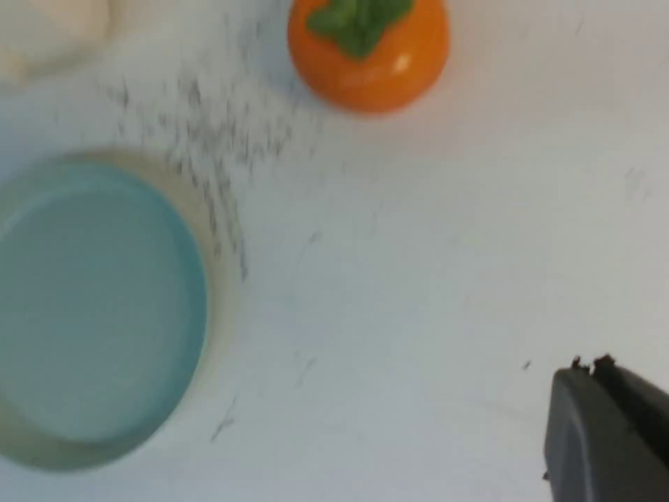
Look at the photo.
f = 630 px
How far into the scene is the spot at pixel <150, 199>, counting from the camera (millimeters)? 374
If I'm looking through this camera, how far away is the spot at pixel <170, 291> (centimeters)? 36
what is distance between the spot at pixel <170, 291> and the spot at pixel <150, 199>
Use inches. 2
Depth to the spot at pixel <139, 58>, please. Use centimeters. 41
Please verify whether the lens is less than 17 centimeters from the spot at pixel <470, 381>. No
